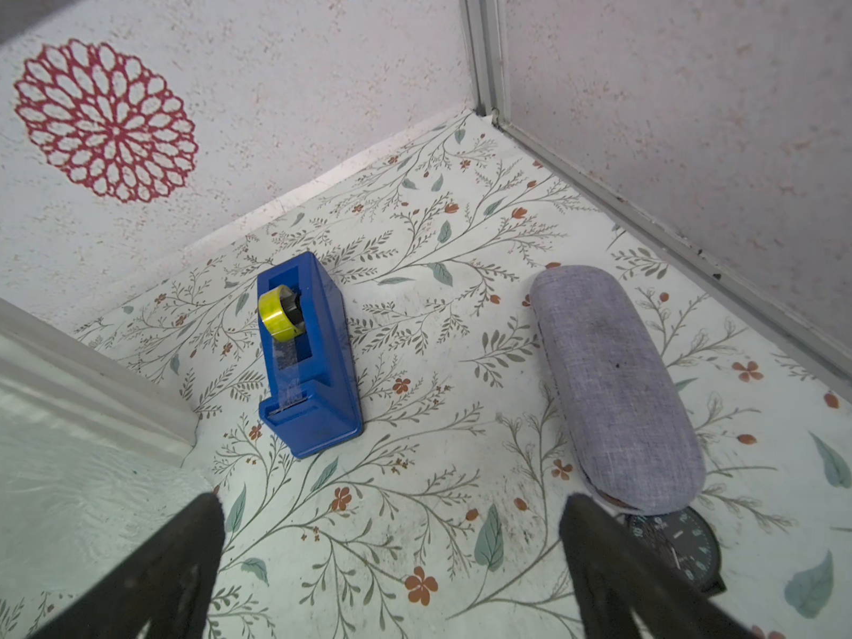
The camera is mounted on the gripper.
Tell me how much farther the gripper must advance to line up with the grey fabric oblong case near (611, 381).
approx. 10.3 centimetres

State the up/down offset of the black round watch from the gripper's pointing line in the gripper's frame.
down by 9.2 centimetres

Left or right: which way must the jaws travel to line up with the grey fabric oblong case?
right

Is the black round watch right of the gripper or left of it?
right

From the tips of the fingers, how far forward along the approach axis is the black round watch?
approx. 5.2 centimetres

